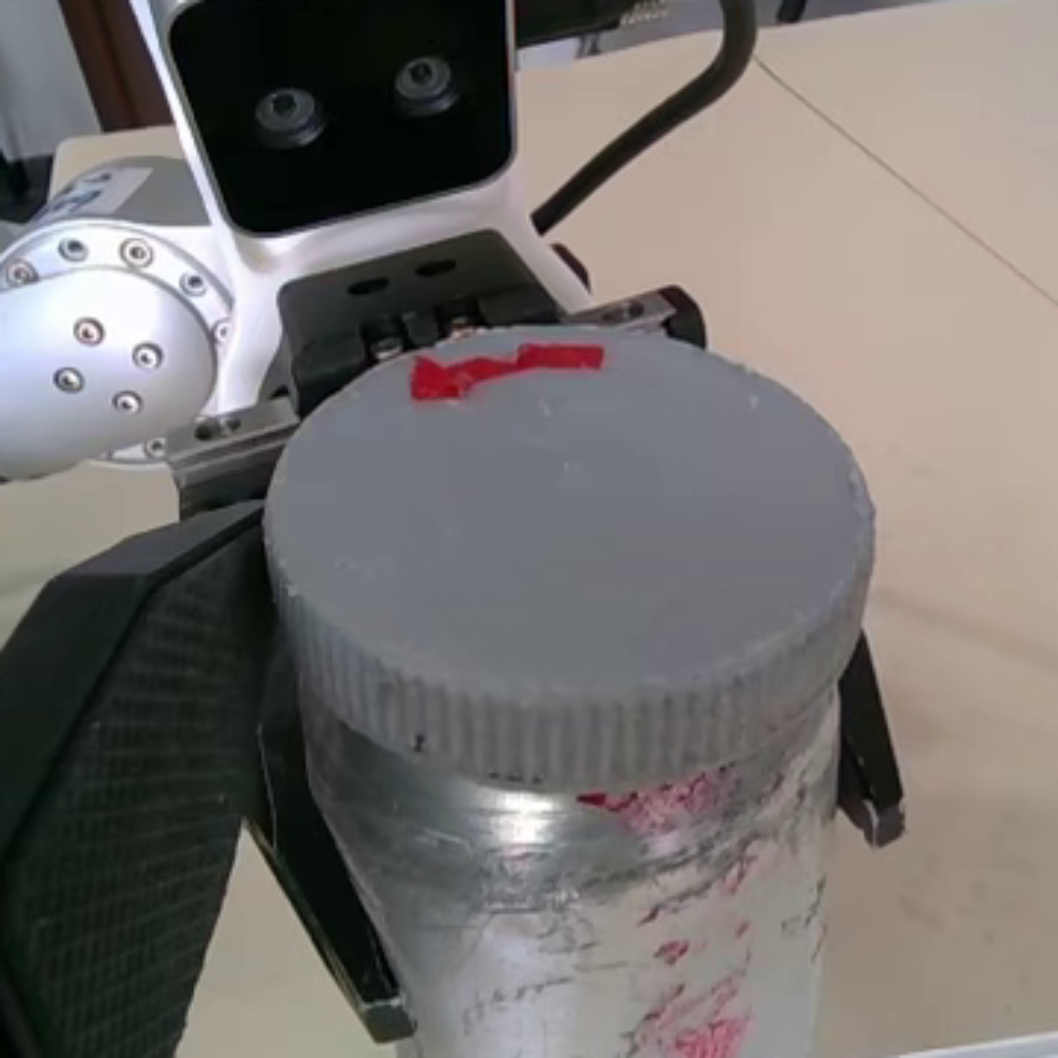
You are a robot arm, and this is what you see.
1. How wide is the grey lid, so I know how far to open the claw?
1.7 inches
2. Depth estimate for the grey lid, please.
3.2 inches
